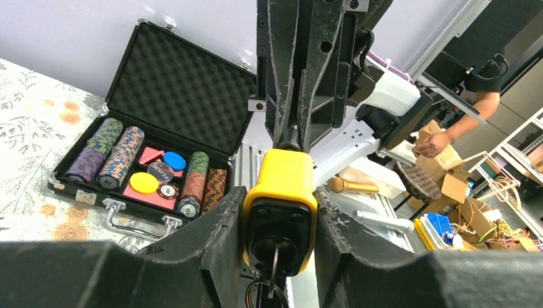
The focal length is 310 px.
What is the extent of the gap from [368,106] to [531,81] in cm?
440.3

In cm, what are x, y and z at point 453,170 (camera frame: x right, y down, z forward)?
(180.7, 16.7, 295.5)

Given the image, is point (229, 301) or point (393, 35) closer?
point (229, 301)

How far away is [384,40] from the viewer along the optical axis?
28.86 inches

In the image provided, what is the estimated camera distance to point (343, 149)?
562mm

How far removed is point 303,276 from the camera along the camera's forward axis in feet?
2.05

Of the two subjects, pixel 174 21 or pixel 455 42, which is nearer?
pixel 174 21

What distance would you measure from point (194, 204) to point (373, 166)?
0.72m

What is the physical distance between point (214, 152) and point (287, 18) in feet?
1.80

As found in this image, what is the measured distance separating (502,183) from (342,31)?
13.598 ft

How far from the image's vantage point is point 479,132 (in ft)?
13.22

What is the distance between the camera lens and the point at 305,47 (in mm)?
201

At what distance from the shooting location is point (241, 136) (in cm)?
73.6

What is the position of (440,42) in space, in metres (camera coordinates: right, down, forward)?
(0.406, -0.268, 0.718)

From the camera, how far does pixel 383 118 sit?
55.5cm

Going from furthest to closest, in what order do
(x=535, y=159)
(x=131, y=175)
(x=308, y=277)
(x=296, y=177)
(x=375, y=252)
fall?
(x=535, y=159) > (x=308, y=277) > (x=131, y=175) > (x=296, y=177) > (x=375, y=252)

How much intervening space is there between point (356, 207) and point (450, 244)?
2143 mm

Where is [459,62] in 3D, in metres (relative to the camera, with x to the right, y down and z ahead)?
(0.536, -0.260, 0.844)

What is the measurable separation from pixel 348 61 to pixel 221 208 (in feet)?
0.56

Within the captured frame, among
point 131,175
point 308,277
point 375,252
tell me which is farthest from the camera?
point 308,277

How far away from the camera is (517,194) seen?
3312mm

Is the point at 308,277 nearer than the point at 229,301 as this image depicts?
No

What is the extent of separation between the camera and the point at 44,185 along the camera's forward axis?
50.7 centimetres
